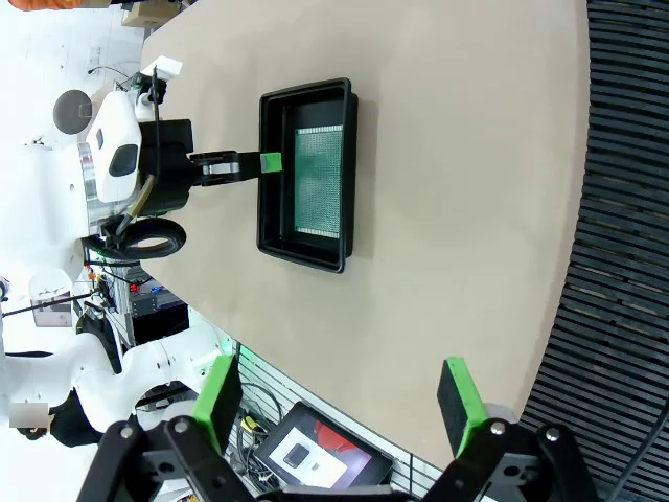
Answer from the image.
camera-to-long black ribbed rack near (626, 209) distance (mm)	190
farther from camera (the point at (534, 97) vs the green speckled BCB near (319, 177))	green speckled BCB near (319, 177)
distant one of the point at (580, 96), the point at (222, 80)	point at (222, 80)
